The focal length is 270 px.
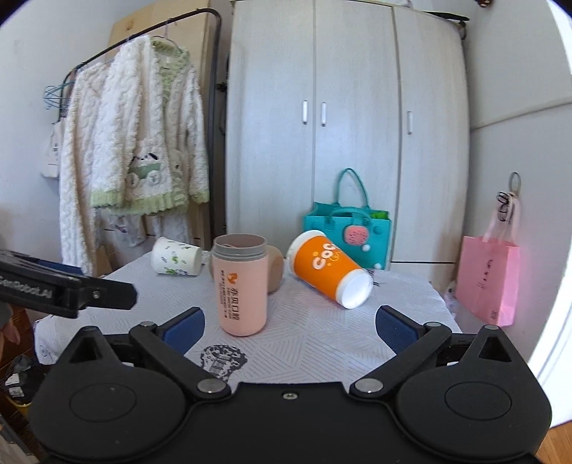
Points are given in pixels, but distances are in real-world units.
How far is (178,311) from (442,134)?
1.14 m

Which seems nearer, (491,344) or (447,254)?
(491,344)

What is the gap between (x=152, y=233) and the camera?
1284 mm

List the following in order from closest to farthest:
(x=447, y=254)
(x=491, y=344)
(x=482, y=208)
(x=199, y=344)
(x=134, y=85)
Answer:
(x=491, y=344), (x=199, y=344), (x=134, y=85), (x=482, y=208), (x=447, y=254)

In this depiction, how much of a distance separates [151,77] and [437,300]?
98.4cm

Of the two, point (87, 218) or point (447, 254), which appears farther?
point (447, 254)

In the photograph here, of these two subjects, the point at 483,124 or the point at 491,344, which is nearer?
the point at 491,344

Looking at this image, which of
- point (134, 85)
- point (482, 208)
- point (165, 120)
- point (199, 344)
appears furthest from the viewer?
point (482, 208)

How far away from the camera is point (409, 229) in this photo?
105.4 cm

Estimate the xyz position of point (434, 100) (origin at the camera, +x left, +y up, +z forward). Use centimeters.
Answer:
(-61.3, 63.3, 87.8)

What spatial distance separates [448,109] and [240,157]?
92.5cm

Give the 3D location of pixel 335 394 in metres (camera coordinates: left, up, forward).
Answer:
(-0.010, -0.033, 0.054)

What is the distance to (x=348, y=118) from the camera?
938mm

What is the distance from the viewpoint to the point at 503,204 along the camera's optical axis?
0.68 metres

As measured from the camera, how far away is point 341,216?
0.89m

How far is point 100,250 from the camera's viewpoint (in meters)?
1.27

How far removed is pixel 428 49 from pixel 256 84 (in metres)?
0.79

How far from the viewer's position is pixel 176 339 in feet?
0.32

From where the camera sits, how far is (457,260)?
3.522 feet

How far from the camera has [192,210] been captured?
115.6 centimetres

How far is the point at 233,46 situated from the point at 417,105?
0.81m

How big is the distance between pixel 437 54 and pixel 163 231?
1465 millimetres

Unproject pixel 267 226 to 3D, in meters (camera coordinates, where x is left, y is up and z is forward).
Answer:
(0.091, 0.094, 1.087)
